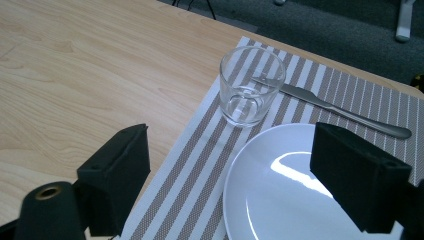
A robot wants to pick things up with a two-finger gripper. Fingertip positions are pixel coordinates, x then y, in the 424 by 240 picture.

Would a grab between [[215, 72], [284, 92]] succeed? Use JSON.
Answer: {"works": true}

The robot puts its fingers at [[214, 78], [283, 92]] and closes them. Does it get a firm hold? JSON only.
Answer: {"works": true}

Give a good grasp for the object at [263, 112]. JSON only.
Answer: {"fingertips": [[213, 75], [285, 92]]}

